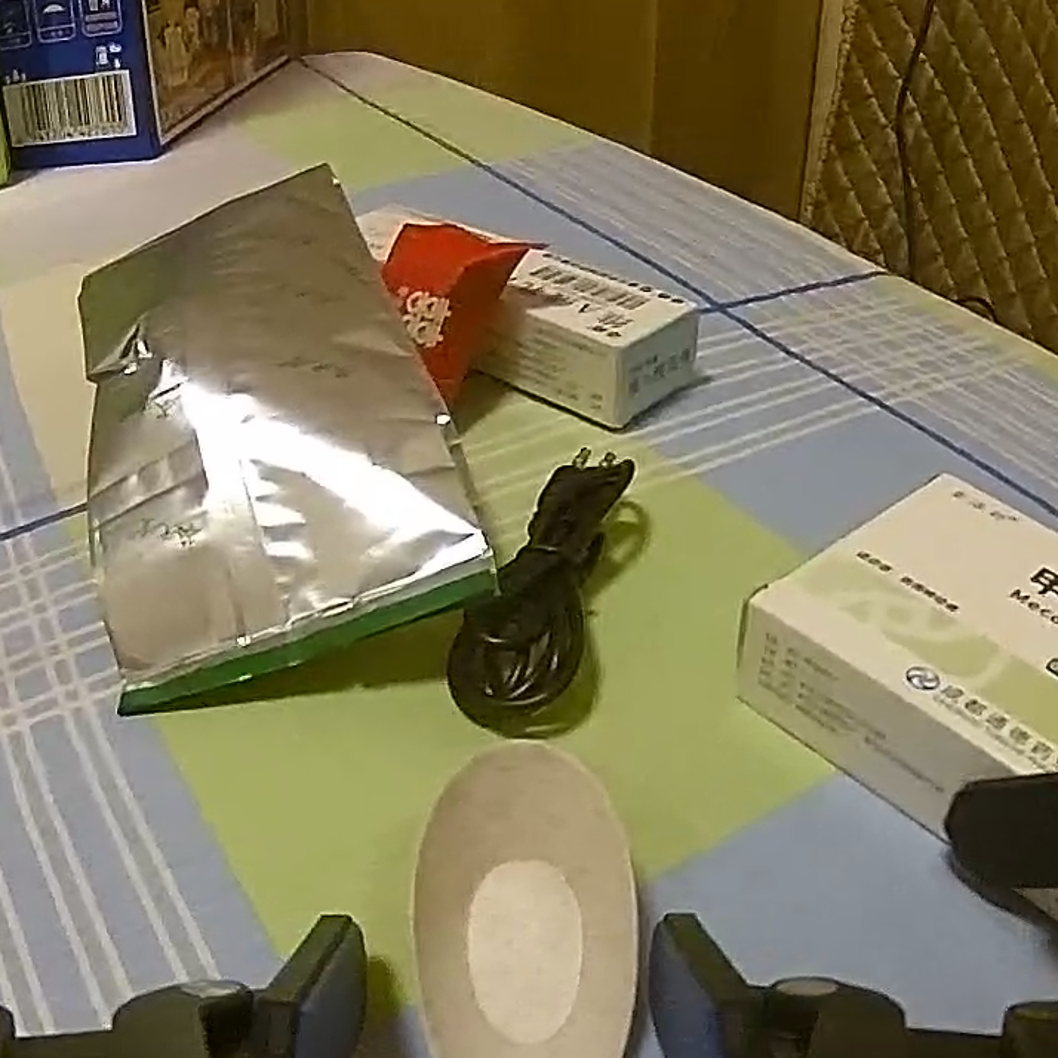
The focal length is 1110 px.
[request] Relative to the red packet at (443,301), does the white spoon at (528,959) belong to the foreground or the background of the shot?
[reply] the foreground
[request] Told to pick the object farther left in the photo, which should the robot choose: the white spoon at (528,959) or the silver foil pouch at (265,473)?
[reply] the silver foil pouch
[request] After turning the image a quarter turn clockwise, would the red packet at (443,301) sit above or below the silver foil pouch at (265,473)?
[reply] below
